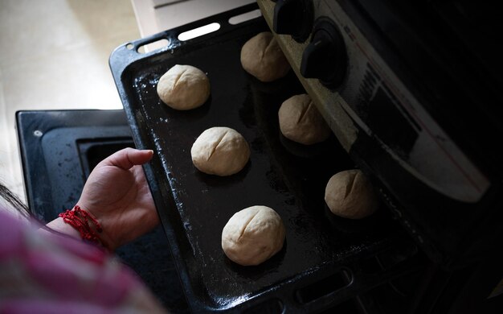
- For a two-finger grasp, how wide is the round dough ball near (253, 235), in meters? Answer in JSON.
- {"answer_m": 0.067}
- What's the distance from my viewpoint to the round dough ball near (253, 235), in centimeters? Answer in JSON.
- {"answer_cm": 79.3}
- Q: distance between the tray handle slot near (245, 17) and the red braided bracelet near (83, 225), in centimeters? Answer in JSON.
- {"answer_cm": 37.4}
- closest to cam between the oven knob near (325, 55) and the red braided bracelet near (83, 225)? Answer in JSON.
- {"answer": "oven knob"}
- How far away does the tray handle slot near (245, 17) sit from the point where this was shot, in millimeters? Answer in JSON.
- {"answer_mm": 1065}
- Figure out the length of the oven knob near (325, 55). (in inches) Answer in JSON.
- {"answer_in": 2.4}
